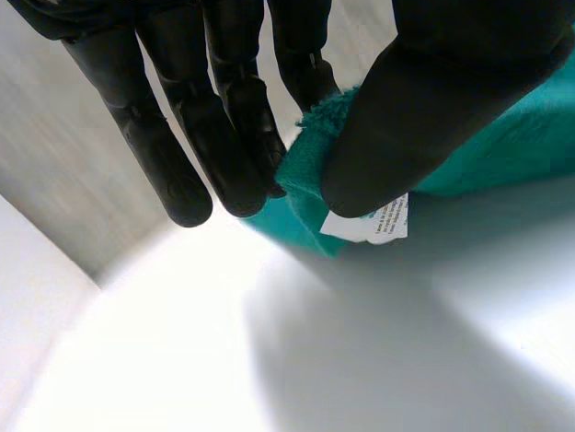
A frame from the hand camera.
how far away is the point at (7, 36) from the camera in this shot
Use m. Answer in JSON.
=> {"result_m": 0.471}
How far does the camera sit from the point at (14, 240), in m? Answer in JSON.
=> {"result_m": 0.465}
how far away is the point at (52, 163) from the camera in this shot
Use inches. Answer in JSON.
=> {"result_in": 20.6}
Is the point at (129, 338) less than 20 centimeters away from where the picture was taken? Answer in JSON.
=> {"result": false}
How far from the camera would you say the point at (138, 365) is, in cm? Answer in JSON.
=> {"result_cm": 29.8}
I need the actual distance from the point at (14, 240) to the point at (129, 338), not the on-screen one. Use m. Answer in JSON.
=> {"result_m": 0.241}
